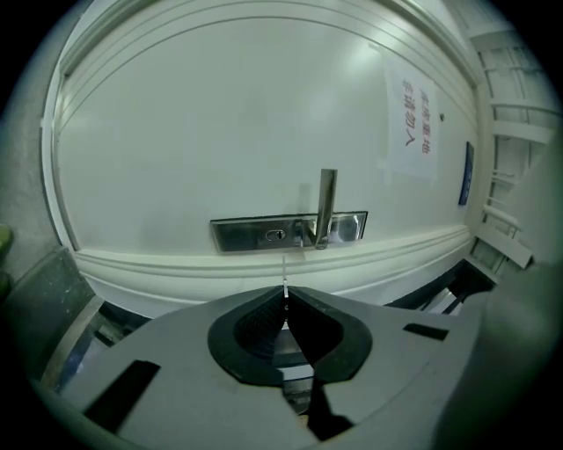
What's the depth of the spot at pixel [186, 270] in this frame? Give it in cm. approximately 24.6 cm
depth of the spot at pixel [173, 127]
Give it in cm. approximately 16.3 cm
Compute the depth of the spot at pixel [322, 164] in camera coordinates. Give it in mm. approximately 222 mm
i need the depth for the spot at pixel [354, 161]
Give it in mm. approximately 224 mm
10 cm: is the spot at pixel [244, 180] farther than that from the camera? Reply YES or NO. YES
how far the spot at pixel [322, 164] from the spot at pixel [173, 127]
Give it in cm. approximately 27.7 cm
